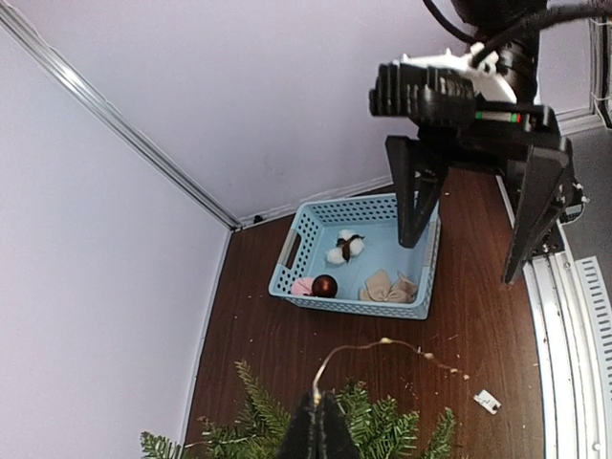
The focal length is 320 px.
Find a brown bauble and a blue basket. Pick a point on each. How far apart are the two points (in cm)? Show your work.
Brown bauble: pixel (323, 286), depth ≈ 58.2 cm
Blue basket: pixel (370, 215), depth ≈ 63.5 cm
Difference in the image plane ≈ 16.3 cm
Depth difference = 63.5 - 58.2 = 5.3 cm
Straight-line distance = √(difference in the image plane² + depth difference²) = √(16.3² + 5.3²) = 17.1 cm
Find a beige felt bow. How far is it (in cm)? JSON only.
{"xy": [379, 291], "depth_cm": 54.7}
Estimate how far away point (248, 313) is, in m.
0.711
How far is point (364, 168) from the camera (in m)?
0.747
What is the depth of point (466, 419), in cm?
37.2
